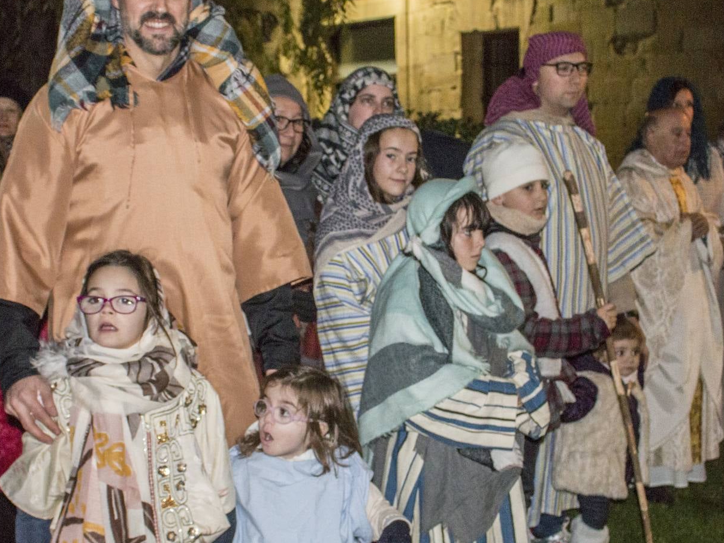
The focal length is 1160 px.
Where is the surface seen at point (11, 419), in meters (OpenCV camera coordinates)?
(-1.36, 0.58, 4.48)

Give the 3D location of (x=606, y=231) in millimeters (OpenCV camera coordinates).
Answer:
(1083, -179, 5120)

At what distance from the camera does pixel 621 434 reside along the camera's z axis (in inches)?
186

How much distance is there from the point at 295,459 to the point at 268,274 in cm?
56

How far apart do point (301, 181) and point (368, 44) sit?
12.4 meters

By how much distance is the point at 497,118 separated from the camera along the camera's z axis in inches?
206

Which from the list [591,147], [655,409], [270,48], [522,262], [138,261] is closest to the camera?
[138,261]

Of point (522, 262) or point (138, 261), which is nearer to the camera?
point (138, 261)

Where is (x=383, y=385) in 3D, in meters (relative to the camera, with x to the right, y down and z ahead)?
(0.07, 0.36, 3.66)

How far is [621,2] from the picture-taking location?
1318 centimetres

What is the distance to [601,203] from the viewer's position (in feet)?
16.6

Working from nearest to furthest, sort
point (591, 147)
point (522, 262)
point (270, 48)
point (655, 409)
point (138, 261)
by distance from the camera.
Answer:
point (138, 261) < point (522, 262) < point (591, 147) < point (655, 409) < point (270, 48)

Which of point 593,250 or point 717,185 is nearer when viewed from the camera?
point 593,250

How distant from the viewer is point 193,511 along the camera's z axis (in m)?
3.20

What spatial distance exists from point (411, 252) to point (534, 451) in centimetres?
132

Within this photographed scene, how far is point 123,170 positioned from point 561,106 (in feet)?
8.05

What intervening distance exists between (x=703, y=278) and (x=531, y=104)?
1758 millimetres

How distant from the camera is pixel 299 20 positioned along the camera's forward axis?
30.1 ft

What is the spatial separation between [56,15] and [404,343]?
420 cm

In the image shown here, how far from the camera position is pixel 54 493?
321 centimetres

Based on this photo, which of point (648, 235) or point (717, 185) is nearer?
point (648, 235)

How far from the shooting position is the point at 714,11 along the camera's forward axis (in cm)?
1217

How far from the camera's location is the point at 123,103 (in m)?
3.22
